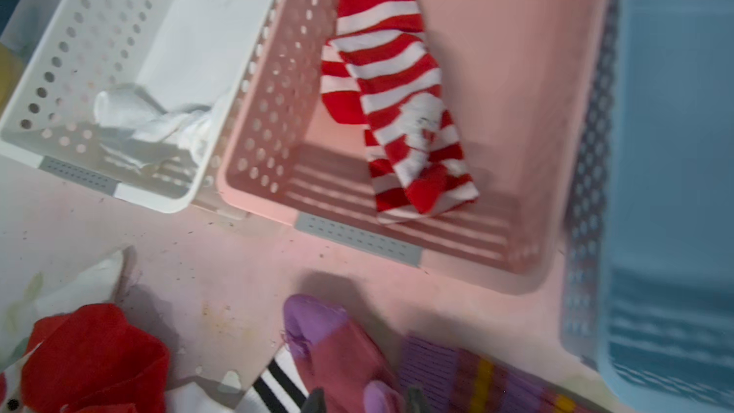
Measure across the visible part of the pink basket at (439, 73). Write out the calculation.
Actual span ≈ 21.2 cm
Edge pixels: (264, 37), (585, 104)
Span in the image = √((585 - 264)² + (104 - 37)²) = 328 px
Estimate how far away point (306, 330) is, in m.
0.246
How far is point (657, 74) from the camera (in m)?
0.263
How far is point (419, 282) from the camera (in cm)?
26.7
